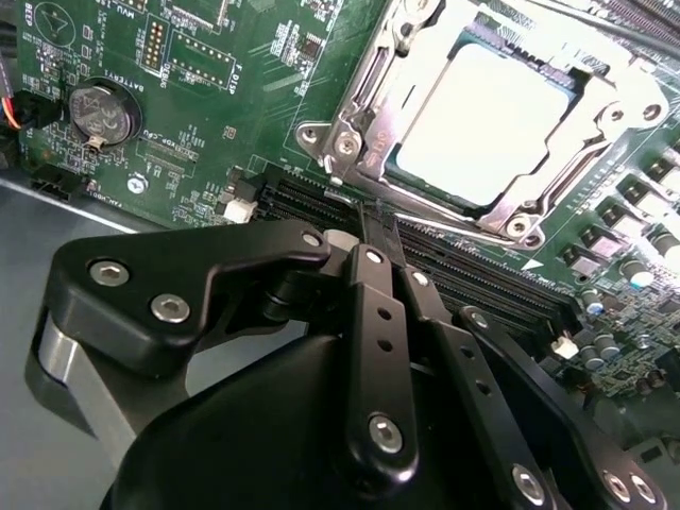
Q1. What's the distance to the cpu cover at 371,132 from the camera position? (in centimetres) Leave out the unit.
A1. 13.4

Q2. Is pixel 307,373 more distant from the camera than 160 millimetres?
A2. No

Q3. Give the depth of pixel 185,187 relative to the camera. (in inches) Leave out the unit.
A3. 6.3

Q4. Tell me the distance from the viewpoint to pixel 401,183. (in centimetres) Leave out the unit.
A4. 14.9

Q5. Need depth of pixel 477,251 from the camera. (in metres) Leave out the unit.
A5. 0.168

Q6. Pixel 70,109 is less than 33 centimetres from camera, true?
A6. Yes

